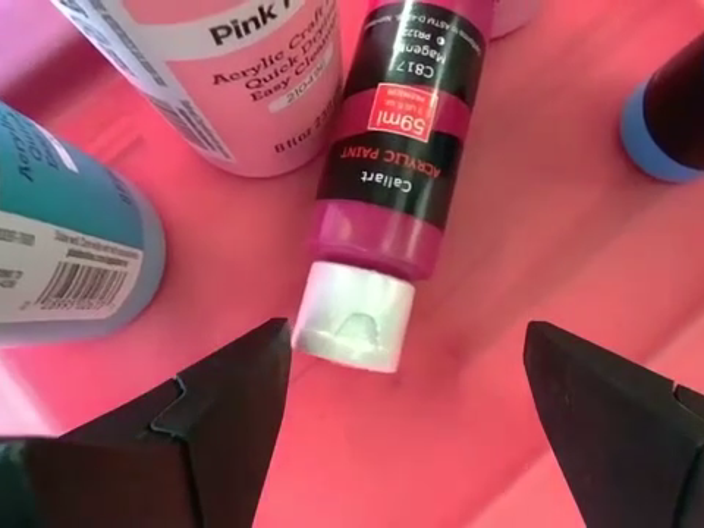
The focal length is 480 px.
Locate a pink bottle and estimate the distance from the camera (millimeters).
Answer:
(239, 74), 84 millimeters

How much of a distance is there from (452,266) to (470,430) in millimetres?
47

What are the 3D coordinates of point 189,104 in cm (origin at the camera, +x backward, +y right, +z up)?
(-9.2, -3.1, 3.1)

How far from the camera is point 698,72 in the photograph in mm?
103

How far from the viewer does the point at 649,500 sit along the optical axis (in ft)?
0.22

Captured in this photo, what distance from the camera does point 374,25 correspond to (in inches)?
4.43

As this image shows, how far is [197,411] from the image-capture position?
66mm

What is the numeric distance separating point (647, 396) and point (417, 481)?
0.259ft

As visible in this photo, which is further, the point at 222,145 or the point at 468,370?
the point at 468,370

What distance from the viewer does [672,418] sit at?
0.203 feet

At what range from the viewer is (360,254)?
10.8cm

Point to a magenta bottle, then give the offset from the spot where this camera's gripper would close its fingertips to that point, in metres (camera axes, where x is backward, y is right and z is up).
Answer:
(393, 163), offset (0.002, -0.004, 0.042)

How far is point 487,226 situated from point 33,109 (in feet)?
0.45

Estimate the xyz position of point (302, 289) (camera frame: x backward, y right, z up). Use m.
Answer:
(-0.136, -0.014, -0.007)

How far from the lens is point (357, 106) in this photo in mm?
110

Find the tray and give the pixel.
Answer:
[584,220]

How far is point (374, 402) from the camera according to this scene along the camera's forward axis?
13.3 centimetres

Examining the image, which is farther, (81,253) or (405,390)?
(405,390)

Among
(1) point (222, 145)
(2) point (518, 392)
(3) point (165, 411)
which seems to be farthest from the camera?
(2) point (518, 392)
